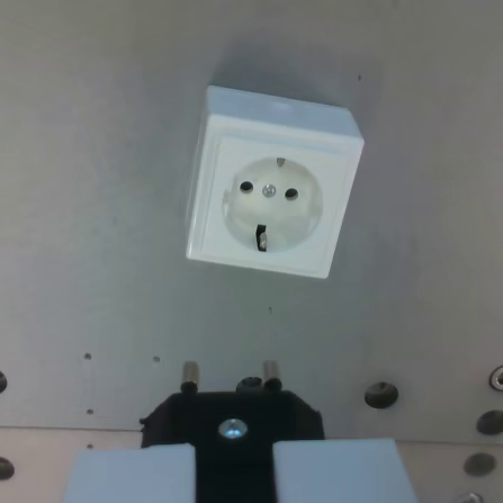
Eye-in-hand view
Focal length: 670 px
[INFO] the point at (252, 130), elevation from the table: 48 mm
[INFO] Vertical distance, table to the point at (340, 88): 0 mm
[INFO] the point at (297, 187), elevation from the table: 36 mm
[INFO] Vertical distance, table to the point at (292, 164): 44 mm
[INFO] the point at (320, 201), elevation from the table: 47 mm
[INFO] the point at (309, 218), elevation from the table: 42 mm
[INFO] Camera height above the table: 302 mm
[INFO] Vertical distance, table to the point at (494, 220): 0 mm
